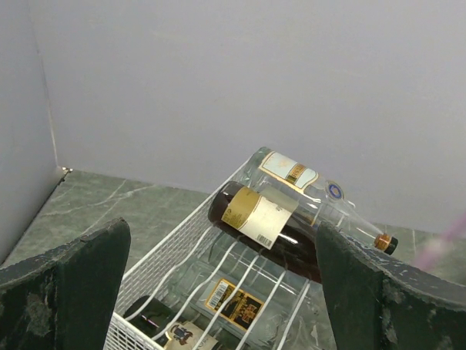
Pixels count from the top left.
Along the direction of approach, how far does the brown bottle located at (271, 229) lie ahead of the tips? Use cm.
16.9 centimetres
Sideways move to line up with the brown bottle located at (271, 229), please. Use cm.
Right: 5.5 centimetres
